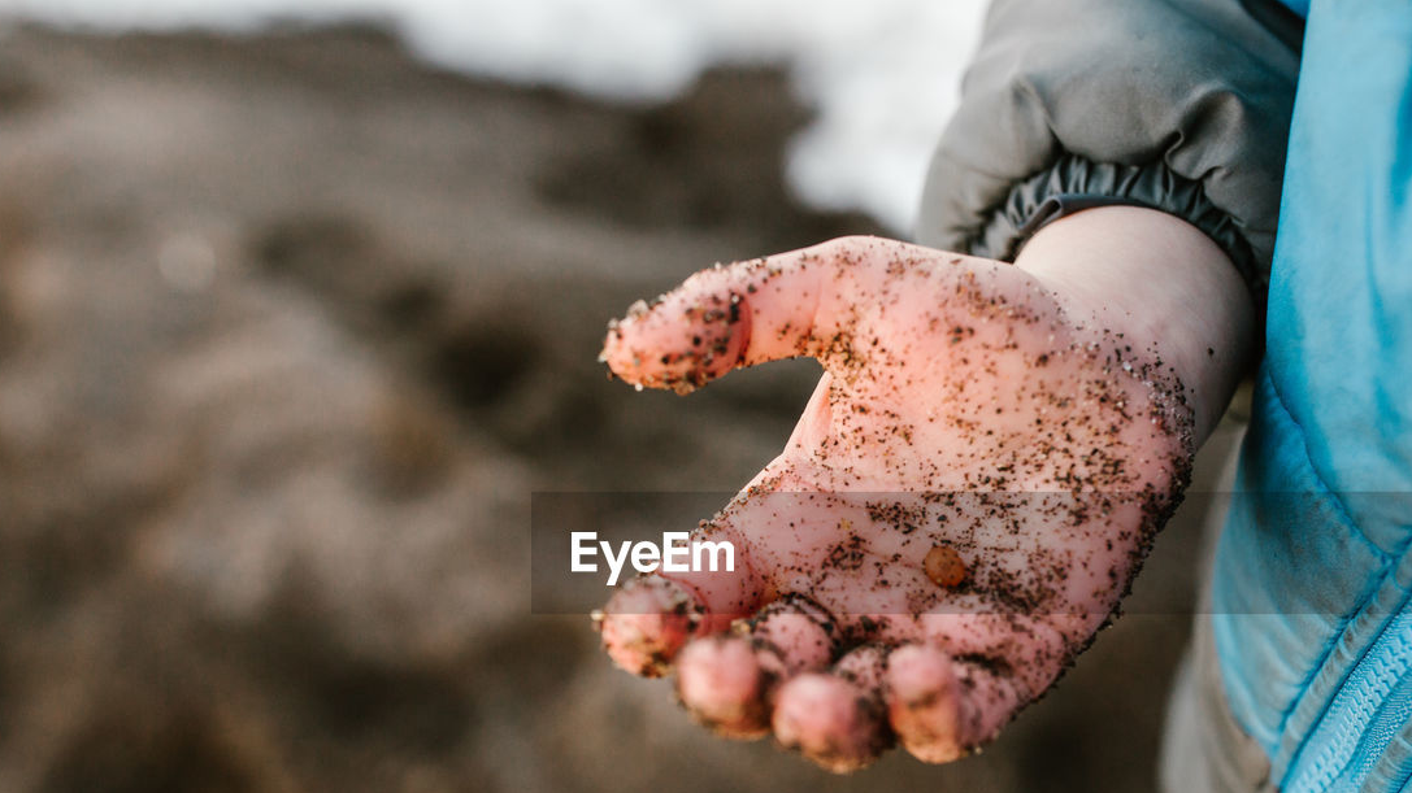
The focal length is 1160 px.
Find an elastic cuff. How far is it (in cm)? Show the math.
Location: (1113, 192)
Edge pixels: (990, 212), (1239, 229)
Apparent size = √((1239 − 990)² + (229 − 212)²) = 250 px
Real size ≈ 5.3 cm
Depth = focal length × real size / apparent size = 1160 × 5.3 / 250 = 24.6 cm
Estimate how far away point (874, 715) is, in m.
0.176
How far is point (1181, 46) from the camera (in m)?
0.231
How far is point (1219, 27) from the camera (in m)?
0.233
